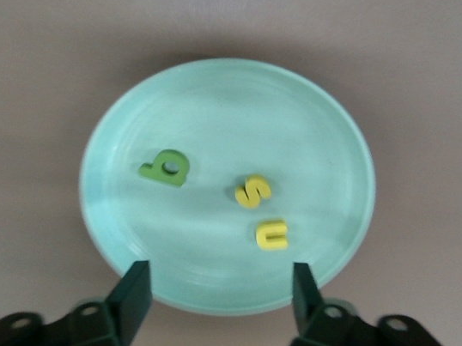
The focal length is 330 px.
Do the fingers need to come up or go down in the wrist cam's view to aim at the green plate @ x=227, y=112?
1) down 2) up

2

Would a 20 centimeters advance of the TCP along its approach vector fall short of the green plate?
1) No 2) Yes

1

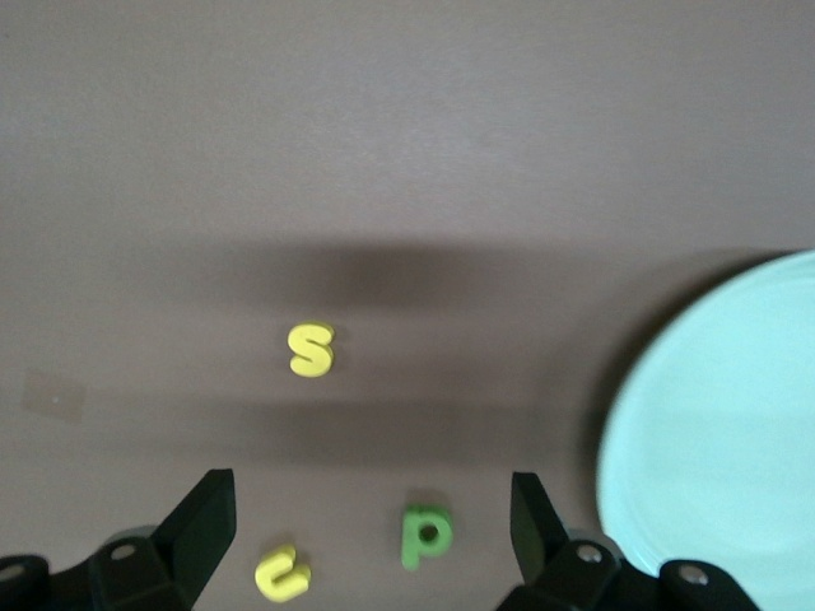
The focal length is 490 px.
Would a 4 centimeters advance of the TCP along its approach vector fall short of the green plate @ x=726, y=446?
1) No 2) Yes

2

